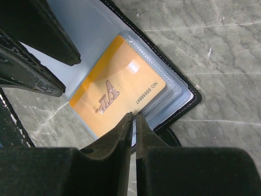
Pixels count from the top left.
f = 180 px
Does the extended centerline of the gripper come within 4 cm of the gold credit card at column 119, row 95? Reply YES or NO. Answer: YES
How far must the jaws travel forward to reach the level of the gold credit card at column 119, row 95? Answer: around 1.5 cm
